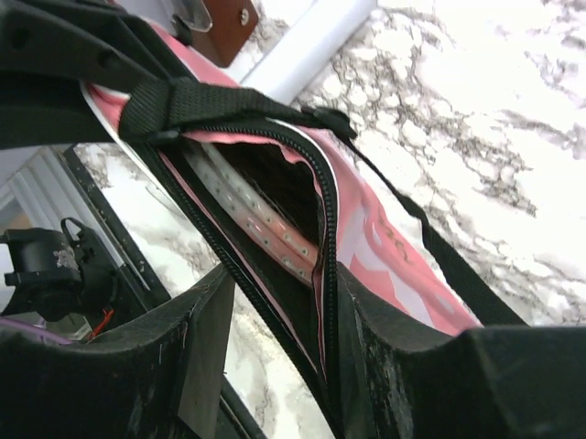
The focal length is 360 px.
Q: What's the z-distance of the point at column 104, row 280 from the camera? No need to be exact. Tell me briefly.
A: The point at column 104, row 280 sits about 18 inches away.
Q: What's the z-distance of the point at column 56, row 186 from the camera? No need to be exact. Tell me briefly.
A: The point at column 56, row 186 sits about 22 inches away.
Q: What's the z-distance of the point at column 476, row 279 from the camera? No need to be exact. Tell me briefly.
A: The point at column 476, row 279 sits about 15 inches away.
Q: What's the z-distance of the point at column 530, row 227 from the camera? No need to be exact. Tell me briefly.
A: The point at column 530, row 227 sits about 15 inches away.
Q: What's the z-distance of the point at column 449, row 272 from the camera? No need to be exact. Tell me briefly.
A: The point at column 449, row 272 sits about 15 inches away.
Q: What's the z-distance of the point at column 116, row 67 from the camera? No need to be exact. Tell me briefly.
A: The point at column 116, row 67 sits about 6 inches away.
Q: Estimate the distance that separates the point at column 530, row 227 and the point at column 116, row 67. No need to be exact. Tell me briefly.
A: Around 16 inches.
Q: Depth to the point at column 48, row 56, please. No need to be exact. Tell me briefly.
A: It's about 5 inches away.
